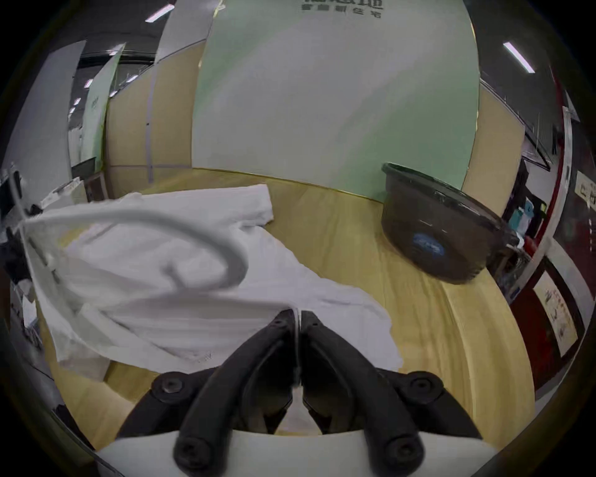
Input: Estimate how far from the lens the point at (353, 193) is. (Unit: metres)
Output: 0.587m.
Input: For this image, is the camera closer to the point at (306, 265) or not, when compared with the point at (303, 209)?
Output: Yep
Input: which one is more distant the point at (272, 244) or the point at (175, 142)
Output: The point at (175, 142) is farther.
